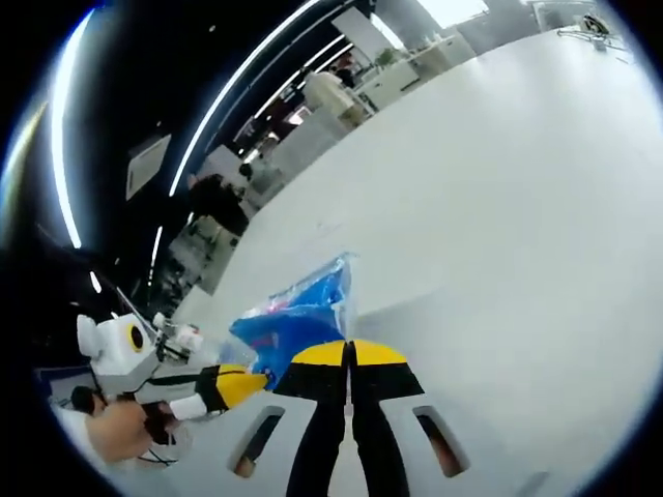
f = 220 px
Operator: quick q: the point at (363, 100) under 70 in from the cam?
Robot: Nope.
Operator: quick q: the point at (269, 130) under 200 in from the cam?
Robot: Yep.
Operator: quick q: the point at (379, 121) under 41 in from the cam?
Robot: Yep.
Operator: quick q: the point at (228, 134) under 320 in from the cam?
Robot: Yep.
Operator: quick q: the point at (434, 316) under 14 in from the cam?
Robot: Yep.
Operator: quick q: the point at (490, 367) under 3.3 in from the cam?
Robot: Nope.
